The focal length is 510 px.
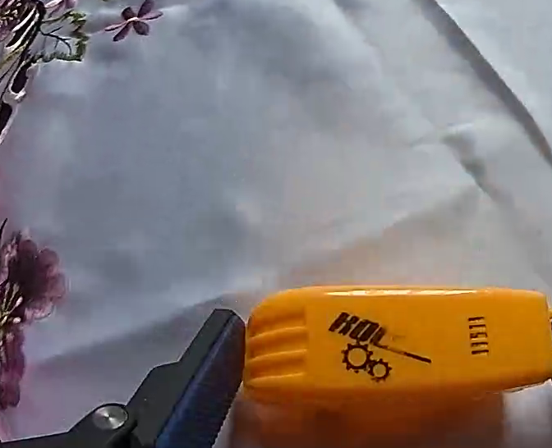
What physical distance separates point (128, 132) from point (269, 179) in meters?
0.061

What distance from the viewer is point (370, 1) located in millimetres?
202

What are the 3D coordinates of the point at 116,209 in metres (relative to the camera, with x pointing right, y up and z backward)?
(-0.055, 0.004, -0.167)

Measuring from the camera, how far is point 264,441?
123 millimetres

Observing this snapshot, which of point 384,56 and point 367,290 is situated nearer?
point 367,290

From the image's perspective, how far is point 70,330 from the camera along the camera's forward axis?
0.147m

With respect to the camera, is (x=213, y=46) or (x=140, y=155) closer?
(x=140, y=155)

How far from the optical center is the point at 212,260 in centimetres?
15.2

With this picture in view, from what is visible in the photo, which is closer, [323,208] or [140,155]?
[323,208]

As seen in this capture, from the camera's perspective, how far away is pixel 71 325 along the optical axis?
0.148 m

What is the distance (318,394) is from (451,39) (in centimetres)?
15.1

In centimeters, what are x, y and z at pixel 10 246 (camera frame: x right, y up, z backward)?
(-9.9, -1.0, -16.8)

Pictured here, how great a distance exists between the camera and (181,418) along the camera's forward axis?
8.3 cm

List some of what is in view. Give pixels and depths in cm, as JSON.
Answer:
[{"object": "yellow toy", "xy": [397, 358], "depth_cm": 9.5}]

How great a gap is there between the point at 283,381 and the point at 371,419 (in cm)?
3.6

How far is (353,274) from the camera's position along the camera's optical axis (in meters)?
0.141

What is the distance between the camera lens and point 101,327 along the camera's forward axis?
146 mm

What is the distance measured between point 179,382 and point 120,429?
1.6 cm
